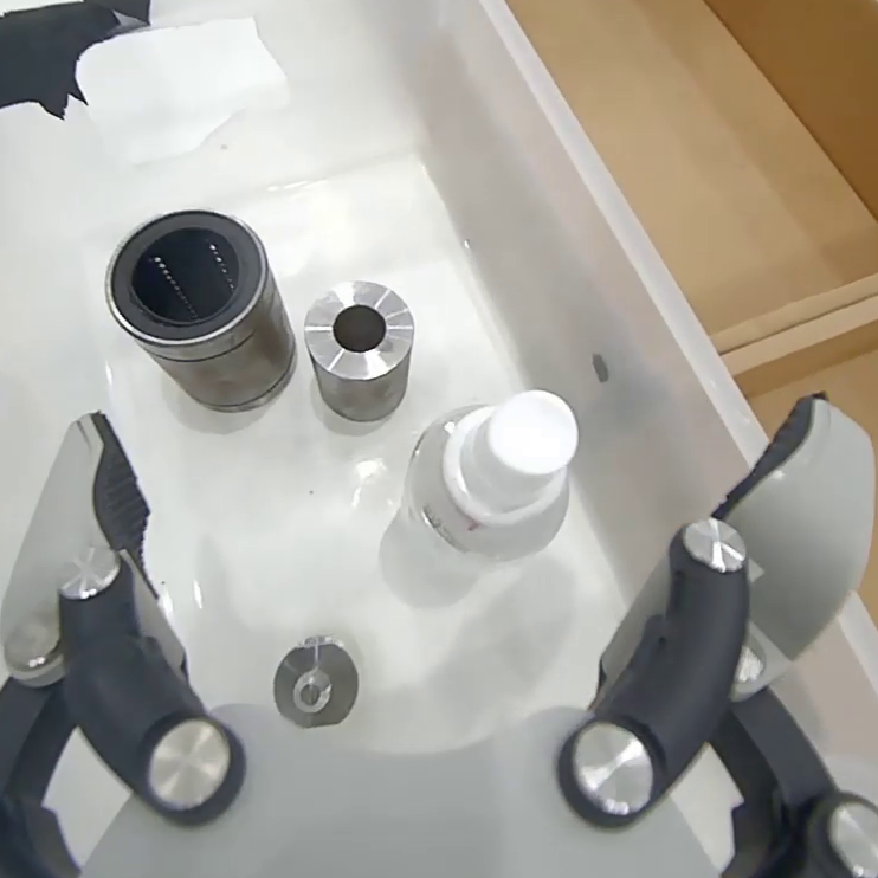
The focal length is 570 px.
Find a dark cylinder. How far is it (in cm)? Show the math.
Location: (191, 284)
Opposite edges: (138, 229), (286, 380)
Apparent size = sqrt((286 - 138)^2 + (380 - 229)^2) = 211 px
Actual size: about 7.6 cm
Depth = focal length * actual size / apparent size = 570 * 7.6 / 211 = 20.5 cm
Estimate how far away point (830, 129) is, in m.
0.290
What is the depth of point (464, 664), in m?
0.207
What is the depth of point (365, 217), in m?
0.271
